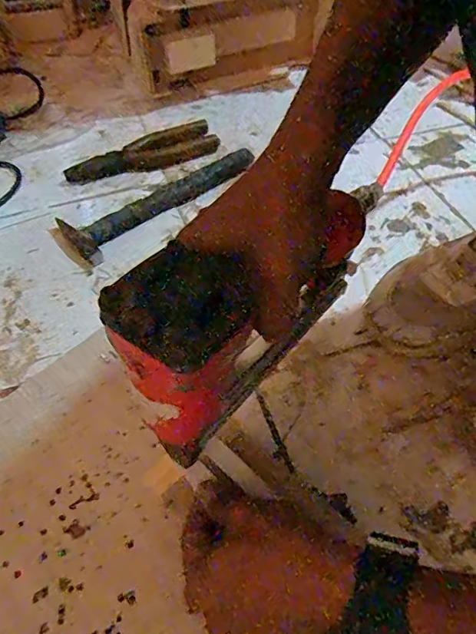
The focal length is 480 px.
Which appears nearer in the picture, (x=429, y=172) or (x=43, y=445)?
(x=43, y=445)

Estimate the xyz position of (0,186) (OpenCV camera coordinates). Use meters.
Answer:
(-0.281, -0.154, 0.574)

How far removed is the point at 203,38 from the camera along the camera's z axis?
66.4cm

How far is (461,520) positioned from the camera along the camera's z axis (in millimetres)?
352

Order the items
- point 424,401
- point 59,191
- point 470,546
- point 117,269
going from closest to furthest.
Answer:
point 470,546
point 424,401
point 117,269
point 59,191

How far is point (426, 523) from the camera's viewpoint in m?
0.354

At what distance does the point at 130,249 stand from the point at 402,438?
0.322m

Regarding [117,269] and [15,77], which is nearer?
[117,269]

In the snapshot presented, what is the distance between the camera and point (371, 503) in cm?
36.8

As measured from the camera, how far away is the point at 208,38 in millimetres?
668

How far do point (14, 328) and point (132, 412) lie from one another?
0.524 ft

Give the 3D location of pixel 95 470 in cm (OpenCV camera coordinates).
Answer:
(-10.4, 11.2, 35.4)

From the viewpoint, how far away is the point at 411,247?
0.520m

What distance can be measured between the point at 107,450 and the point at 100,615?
0.105 meters

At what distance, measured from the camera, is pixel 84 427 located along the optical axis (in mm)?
373

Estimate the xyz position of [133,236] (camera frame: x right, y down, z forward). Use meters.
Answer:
(-0.114, -0.088, 0.528)

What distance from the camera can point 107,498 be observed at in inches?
13.48

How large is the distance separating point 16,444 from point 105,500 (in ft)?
0.277

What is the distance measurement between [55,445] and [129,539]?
91 millimetres

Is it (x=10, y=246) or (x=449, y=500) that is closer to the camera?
(x=449, y=500)

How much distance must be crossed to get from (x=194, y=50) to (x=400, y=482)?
60.7 centimetres

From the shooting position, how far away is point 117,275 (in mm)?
497

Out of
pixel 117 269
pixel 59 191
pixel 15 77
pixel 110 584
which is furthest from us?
pixel 15 77
